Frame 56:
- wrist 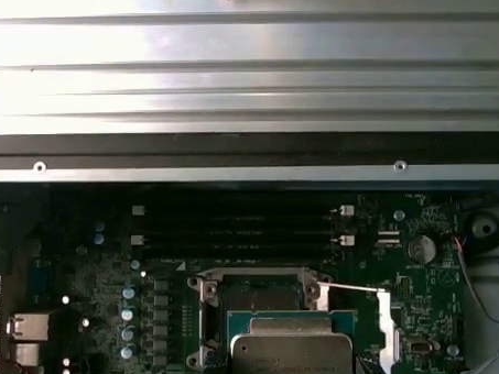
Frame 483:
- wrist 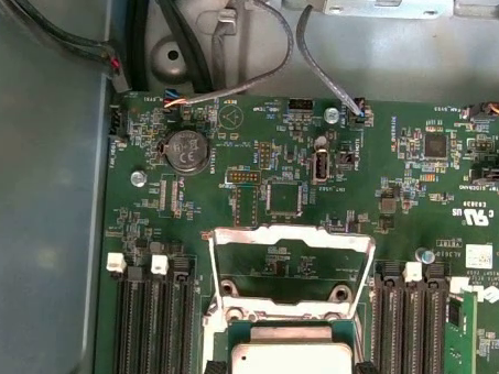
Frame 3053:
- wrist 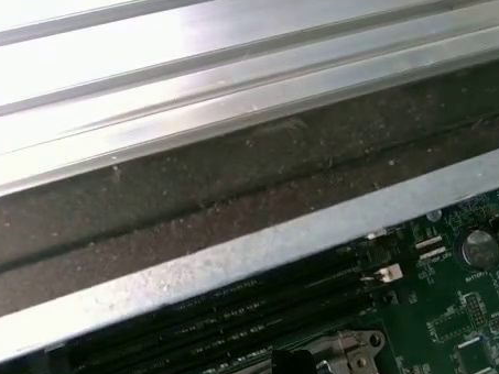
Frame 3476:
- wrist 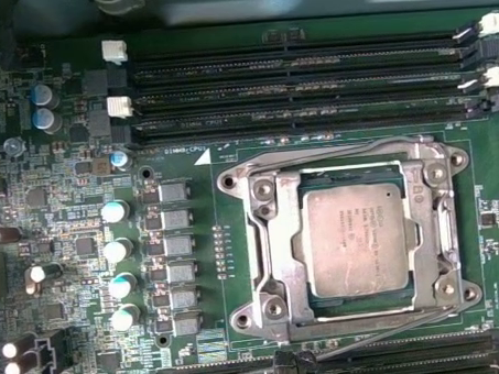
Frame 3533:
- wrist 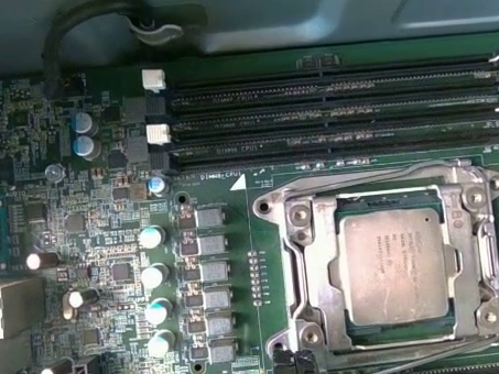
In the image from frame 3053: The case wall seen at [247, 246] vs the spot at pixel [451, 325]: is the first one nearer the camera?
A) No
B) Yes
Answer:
B) Yes
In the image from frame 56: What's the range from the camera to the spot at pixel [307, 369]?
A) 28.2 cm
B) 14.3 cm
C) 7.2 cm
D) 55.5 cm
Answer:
B) 14.3 cm
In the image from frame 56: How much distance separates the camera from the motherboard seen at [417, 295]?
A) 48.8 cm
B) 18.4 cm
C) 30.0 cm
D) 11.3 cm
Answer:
C) 30.0 cm
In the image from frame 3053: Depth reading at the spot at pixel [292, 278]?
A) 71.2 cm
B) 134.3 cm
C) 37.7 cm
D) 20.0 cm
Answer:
D) 20.0 cm
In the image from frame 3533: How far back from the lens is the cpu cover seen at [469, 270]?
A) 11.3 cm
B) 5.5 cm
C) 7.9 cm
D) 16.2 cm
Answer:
D) 16.2 cm
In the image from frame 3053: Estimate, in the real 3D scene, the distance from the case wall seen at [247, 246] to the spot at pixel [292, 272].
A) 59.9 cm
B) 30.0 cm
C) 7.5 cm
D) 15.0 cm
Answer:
D) 15.0 cm
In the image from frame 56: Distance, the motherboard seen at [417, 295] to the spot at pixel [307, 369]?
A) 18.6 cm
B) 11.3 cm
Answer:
A) 18.6 cm
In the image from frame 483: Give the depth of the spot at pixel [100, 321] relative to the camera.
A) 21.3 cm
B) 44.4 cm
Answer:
A) 21.3 cm
